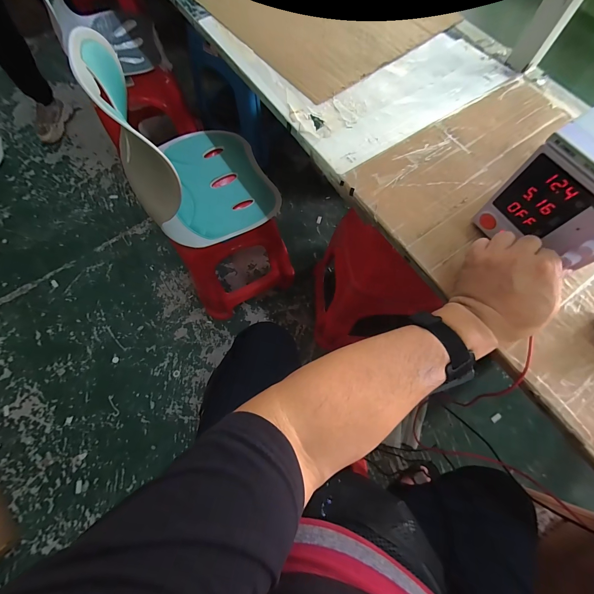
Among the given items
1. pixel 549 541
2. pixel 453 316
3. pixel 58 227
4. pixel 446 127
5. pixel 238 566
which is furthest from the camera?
pixel 58 227

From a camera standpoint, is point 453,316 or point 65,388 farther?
point 65,388

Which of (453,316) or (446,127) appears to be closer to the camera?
(453,316)

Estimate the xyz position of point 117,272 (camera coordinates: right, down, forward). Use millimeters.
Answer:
(-717, -100, 1162)

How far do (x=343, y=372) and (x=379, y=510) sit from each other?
23.2 centimetres

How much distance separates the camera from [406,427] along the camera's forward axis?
990 mm

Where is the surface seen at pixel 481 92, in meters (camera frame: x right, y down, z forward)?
(0.318, -0.351, 0.499)

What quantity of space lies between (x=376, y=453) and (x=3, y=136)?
2248 mm

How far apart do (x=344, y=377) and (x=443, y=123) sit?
0.463 m

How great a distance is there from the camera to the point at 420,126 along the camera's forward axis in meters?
0.477

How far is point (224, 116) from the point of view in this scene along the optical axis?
1.206 m

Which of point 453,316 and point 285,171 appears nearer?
point 453,316

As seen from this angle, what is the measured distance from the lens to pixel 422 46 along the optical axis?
54.3 centimetres

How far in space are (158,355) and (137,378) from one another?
4.12 inches

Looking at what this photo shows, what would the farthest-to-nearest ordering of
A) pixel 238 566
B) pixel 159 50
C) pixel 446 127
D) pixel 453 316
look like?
pixel 159 50 > pixel 446 127 > pixel 453 316 > pixel 238 566

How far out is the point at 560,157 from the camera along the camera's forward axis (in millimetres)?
282

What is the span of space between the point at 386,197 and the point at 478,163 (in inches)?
6.42

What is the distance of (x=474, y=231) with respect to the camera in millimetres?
411

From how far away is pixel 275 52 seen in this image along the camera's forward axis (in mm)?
557

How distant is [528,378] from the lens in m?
0.346

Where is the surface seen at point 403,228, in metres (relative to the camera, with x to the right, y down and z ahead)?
(0.151, -0.097, 0.411)

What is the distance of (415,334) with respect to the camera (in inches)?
11.51

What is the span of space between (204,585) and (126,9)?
6.597ft
